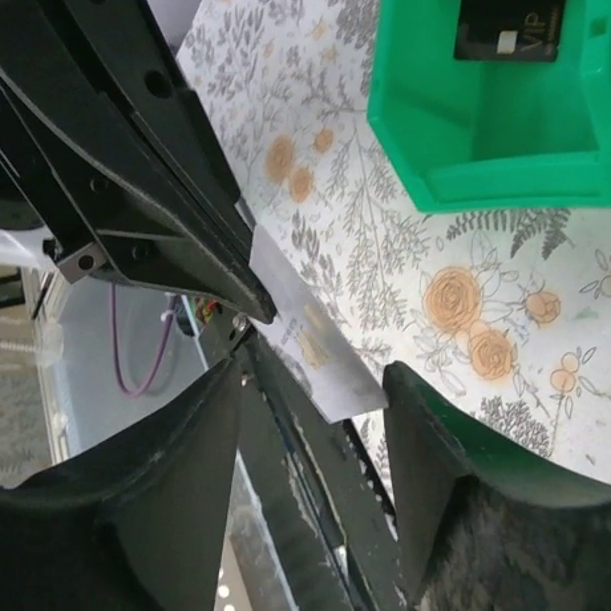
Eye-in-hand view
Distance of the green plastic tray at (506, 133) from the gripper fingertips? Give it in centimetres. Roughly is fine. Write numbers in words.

twenty-three centimetres

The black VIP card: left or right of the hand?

right

